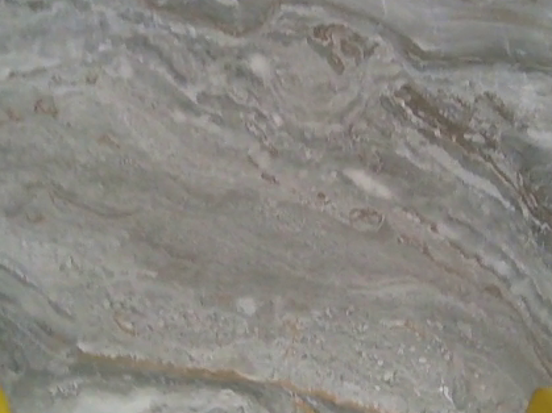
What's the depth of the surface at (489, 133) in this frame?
37.5cm
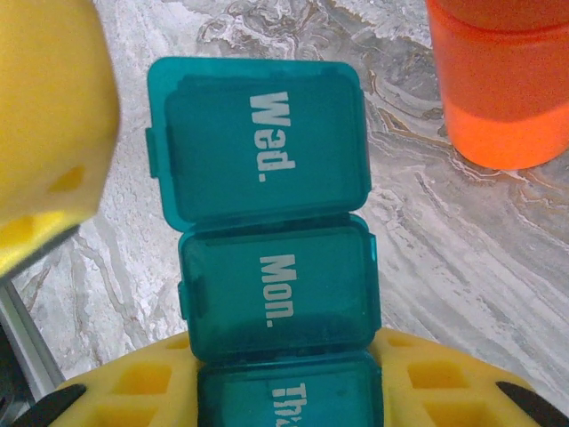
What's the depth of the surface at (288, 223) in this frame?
6.9cm
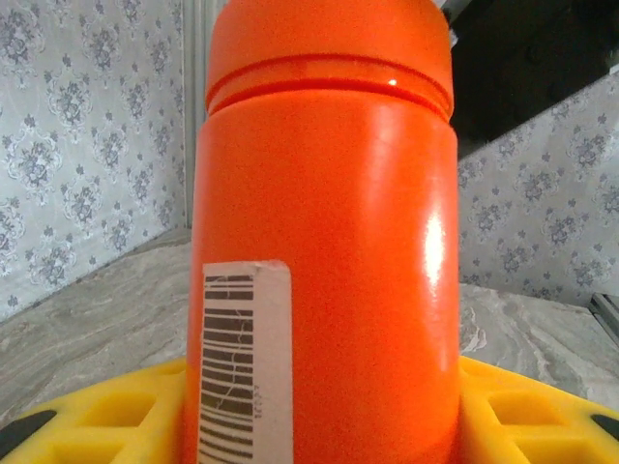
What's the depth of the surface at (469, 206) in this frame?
64.1cm
